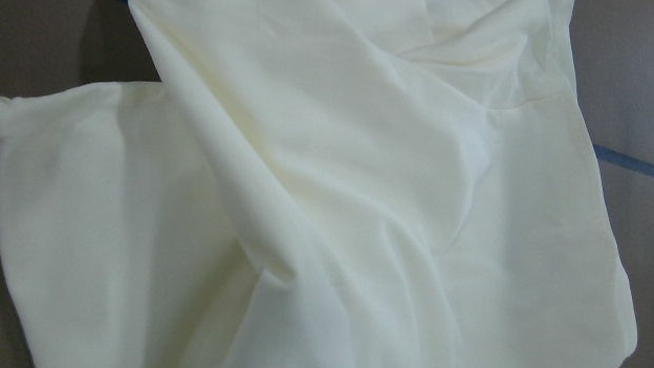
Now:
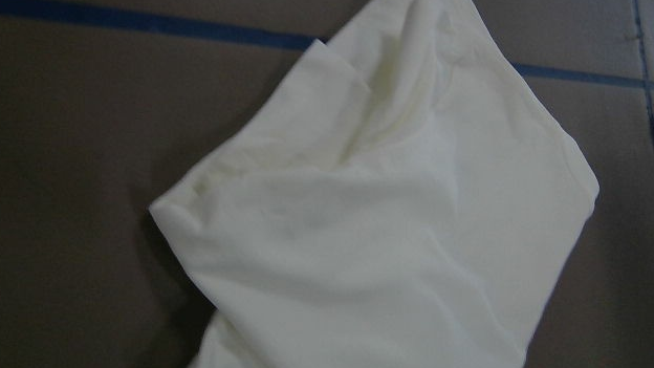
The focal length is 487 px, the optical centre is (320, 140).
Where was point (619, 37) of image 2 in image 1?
out of view
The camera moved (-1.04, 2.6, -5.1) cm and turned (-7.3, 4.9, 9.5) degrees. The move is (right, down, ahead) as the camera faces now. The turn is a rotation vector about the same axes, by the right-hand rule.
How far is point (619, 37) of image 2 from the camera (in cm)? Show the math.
In image 1: out of view, so can't triangulate
Depth by eye ≈ 52.3 cm
